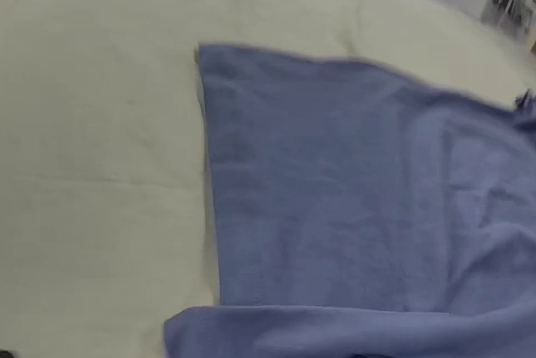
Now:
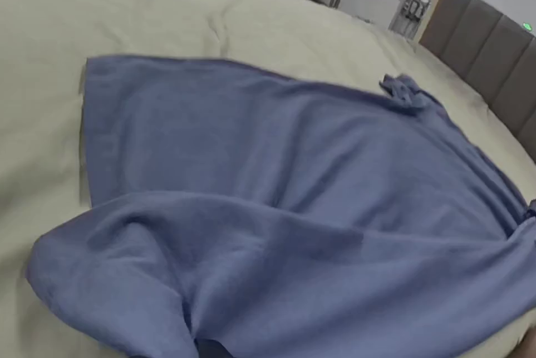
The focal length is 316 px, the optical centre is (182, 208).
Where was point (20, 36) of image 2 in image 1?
[48, 97]
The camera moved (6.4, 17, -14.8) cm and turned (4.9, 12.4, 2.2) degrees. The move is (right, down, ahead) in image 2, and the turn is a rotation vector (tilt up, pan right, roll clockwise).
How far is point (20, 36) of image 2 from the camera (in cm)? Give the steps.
In image 1: (48, 97)
Lens distortion: too large to triangulate
Estimated depth ≈ 35.4 cm
